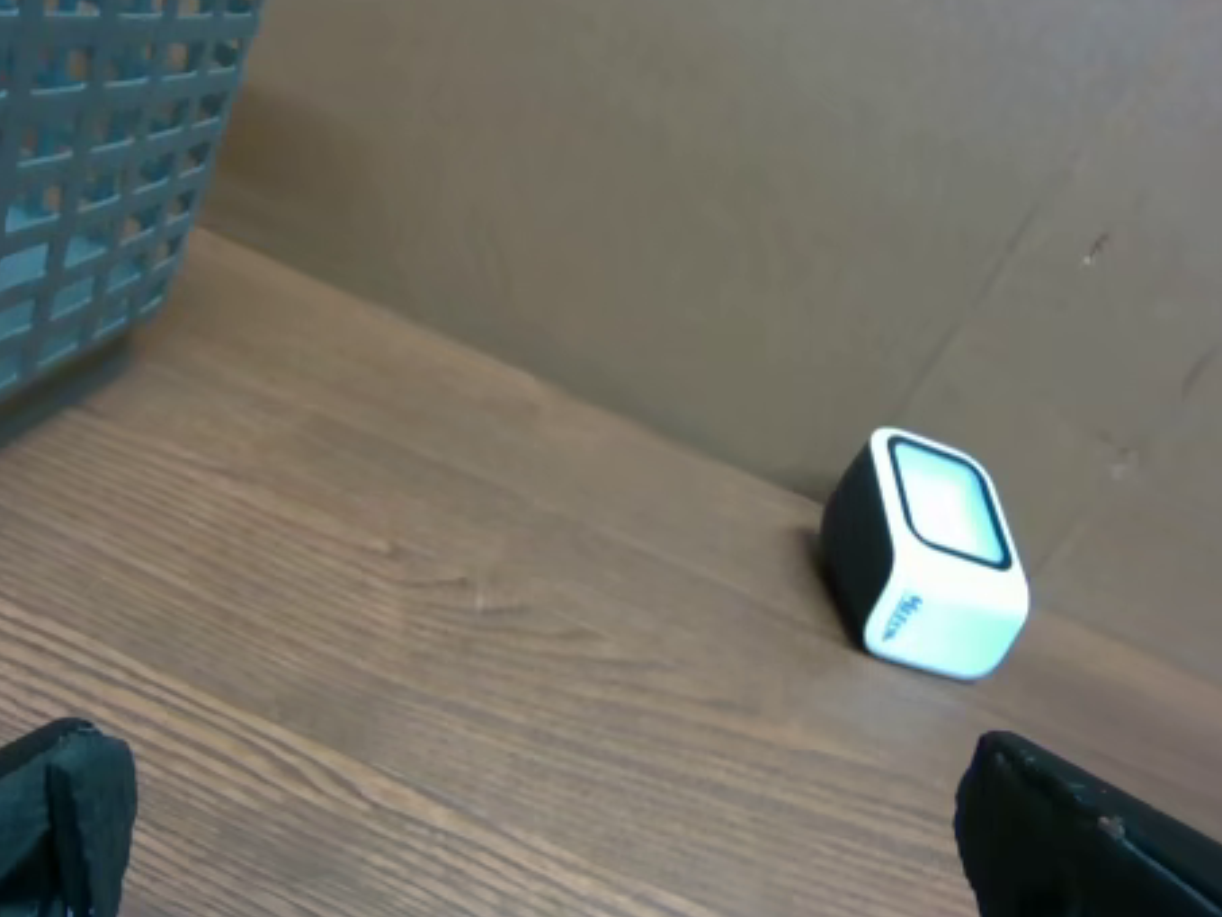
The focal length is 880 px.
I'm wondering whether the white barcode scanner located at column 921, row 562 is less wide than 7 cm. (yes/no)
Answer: No.
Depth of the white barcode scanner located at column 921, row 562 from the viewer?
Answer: It's about 46.4 cm away.
